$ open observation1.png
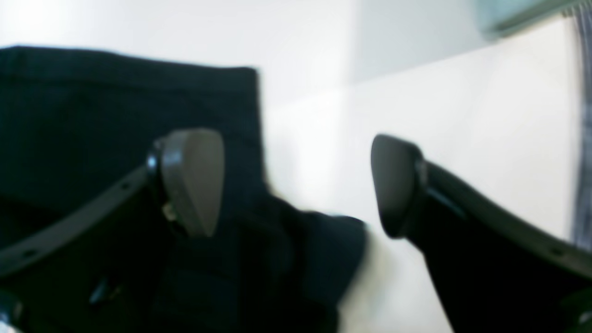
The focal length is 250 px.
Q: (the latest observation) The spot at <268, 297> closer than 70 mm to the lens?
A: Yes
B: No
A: B: No
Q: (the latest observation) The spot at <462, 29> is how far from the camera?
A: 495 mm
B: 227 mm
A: B: 227 mm
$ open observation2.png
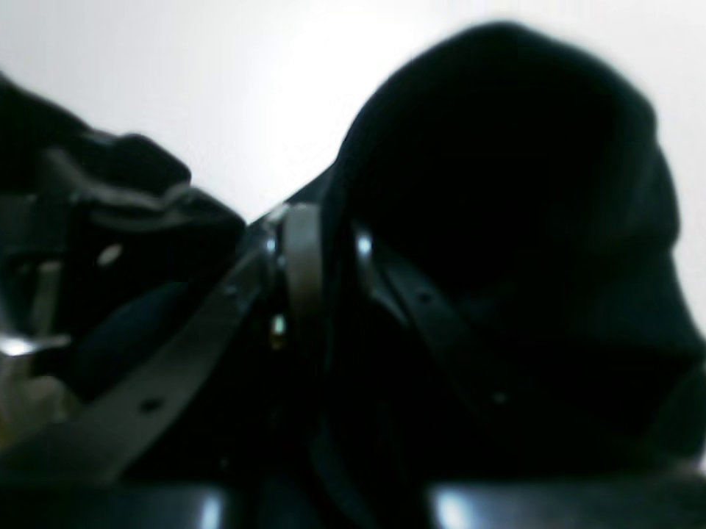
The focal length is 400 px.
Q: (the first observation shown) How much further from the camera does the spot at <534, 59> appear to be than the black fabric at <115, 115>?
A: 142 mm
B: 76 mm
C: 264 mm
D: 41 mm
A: B: 76 mm
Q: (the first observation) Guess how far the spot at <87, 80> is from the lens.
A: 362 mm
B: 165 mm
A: B: 165 mm
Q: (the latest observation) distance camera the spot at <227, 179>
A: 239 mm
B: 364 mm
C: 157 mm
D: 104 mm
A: A: 239 mm
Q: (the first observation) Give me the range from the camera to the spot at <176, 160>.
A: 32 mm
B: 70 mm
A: B: 70 mm
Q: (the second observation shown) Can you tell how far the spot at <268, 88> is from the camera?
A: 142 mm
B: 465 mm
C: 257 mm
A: C: 257 mm
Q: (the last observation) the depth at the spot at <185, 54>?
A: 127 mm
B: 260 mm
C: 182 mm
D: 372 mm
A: B: 260 mm
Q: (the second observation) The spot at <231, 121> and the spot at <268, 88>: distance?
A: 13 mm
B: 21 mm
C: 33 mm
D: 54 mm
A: C: 33 mm
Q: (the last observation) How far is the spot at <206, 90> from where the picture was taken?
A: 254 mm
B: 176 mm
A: A: 254 mm
